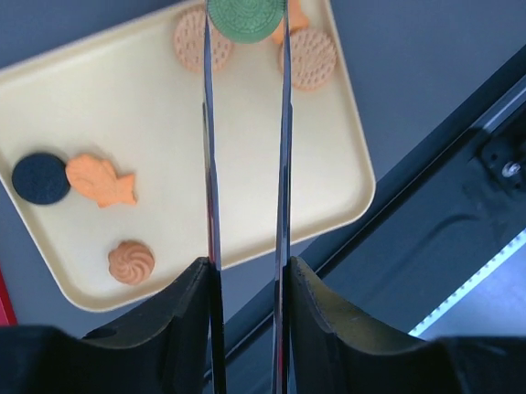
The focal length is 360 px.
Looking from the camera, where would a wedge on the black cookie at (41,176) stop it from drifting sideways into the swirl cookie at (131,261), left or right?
right
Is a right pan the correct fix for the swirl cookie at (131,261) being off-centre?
no
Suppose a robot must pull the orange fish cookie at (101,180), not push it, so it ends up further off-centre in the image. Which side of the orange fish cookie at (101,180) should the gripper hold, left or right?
left
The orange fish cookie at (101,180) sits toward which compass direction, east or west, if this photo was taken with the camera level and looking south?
east
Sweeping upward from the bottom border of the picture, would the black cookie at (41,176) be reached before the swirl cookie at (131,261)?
no
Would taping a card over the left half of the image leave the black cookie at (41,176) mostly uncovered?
no
